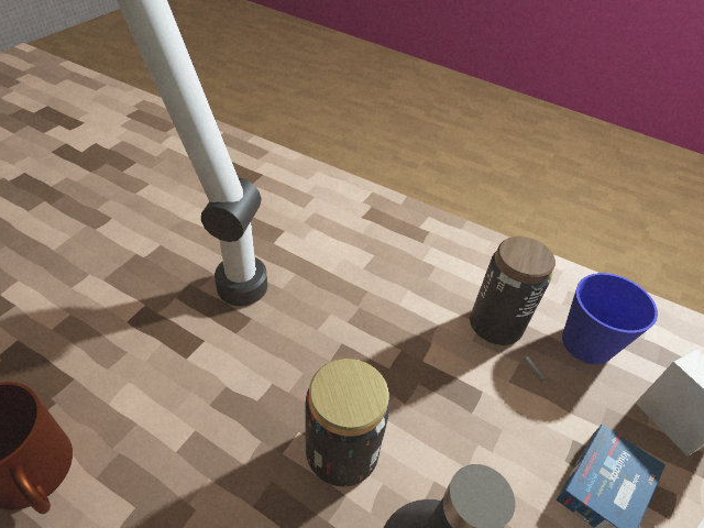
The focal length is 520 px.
The distance of the box at pixel (x=694, y=402) from the cup at pixel (x=613, y=310) is about 14.4 cm.
Of the cup at pixel (x=613, y=310) and the box at pixel (x=694, y=402), the more distant from the viewpoint is the cup.
Comparing the point at (x=48, y=420) and the point at (x=615, y=178), the smaller distance from the camera belongs to the point at (x=48, y=420).
The camera is separated from the point at (x=587, y=177) by 237.4 cm.
The actual distance between the point at (x=209, y=116) and the point at (x=48, y=420) is close to 33.9 cm.
